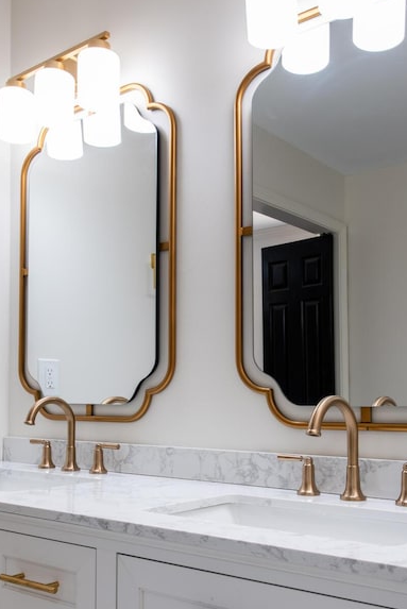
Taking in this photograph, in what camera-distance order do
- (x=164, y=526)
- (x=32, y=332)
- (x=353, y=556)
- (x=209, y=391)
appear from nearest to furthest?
(x=353, y=556) → (x=164, y=526) → (x=209, y=391) → (x=32, y=332)

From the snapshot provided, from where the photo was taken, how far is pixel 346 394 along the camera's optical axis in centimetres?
146

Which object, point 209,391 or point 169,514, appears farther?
point 209,391

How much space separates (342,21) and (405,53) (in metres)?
0.19

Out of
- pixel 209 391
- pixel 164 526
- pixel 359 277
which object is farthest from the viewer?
pixel 209 391

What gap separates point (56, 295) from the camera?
214 centimetres

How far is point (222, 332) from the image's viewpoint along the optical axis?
1731 mm

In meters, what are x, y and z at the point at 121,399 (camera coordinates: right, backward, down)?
(-0.22, -1.91, 0.26)

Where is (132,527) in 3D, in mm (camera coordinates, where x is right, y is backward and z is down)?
(-114, -1100, 355)

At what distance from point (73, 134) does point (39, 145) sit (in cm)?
18

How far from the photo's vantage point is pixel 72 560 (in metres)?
1.21

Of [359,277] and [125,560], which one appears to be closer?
[125,560]

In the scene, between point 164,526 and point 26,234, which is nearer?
point 164,526

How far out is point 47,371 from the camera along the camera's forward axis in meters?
2.13

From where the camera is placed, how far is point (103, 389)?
6.43 feet

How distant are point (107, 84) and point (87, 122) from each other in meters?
0.16

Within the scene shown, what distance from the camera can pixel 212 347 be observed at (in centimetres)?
175

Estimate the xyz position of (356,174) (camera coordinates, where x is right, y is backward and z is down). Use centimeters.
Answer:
(32, -150, -27)

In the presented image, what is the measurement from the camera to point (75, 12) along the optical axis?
7.34ft

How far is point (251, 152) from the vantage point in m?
1.72

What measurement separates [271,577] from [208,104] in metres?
1.26

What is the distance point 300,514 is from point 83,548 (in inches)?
17.0

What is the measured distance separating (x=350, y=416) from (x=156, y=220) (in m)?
0.81
